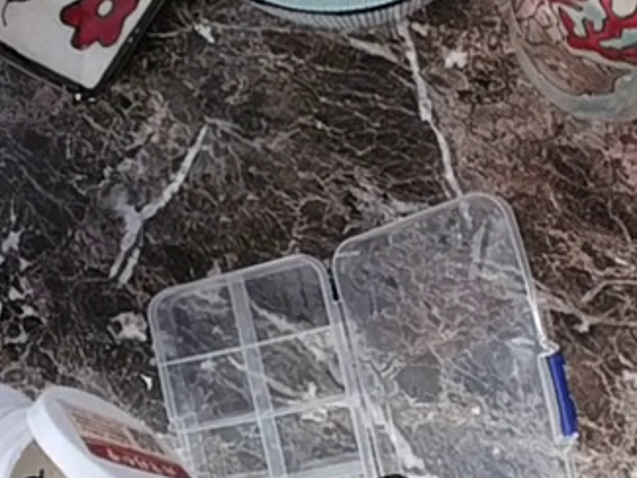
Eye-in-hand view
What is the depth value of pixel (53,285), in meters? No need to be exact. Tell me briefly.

0.26 meters or so.

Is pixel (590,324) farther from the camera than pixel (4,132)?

No.

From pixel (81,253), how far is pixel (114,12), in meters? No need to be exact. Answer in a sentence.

I'd say 0.10 meters.

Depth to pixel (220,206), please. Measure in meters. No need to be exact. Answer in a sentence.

The camera is 0.25 meters from pixel (220,206).

